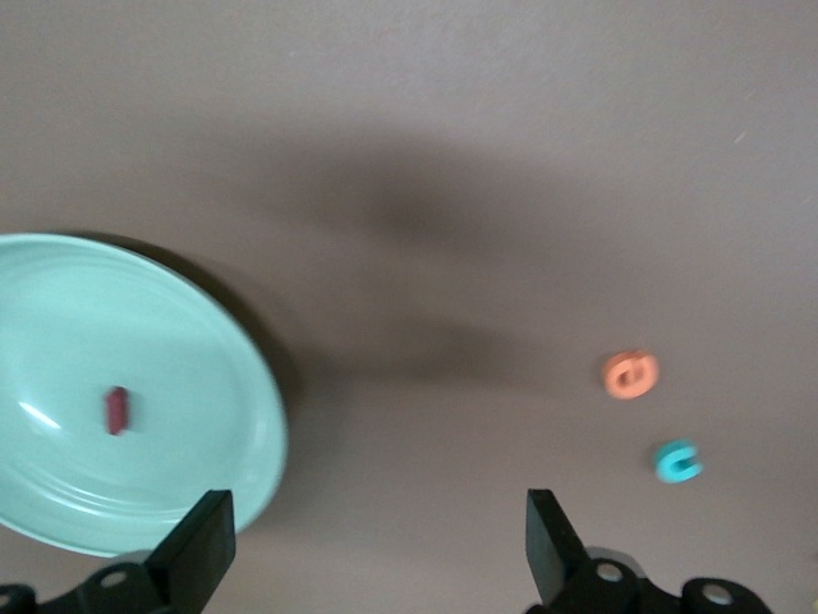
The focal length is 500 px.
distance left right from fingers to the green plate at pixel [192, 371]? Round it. left by 11 cm
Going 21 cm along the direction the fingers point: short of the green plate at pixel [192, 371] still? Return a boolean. false
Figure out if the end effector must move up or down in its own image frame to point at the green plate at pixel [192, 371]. up
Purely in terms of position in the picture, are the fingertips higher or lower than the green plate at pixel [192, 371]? lower
